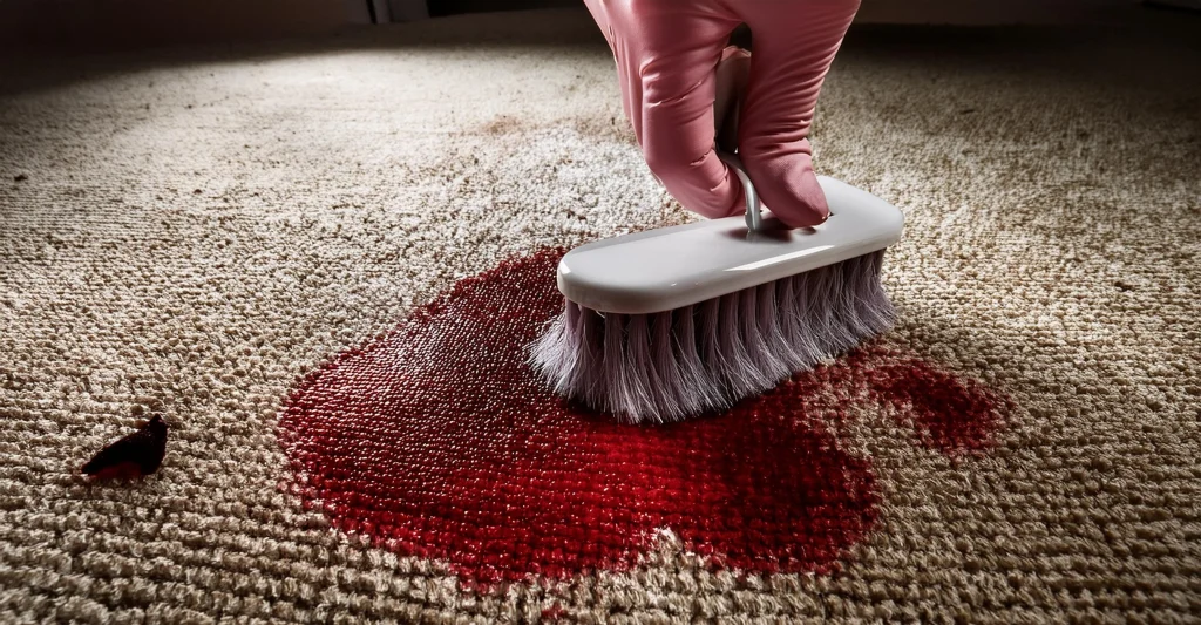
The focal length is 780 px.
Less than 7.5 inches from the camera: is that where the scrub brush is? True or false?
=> false
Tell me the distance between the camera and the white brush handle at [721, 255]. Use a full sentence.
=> Relative to the camera, the white brush handle at [721, 255] sits at a depth of 11.7 inches.
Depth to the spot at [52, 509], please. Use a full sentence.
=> Seen from the camera, the spot at [52, 509] lies at a depth of 9.9 inches.
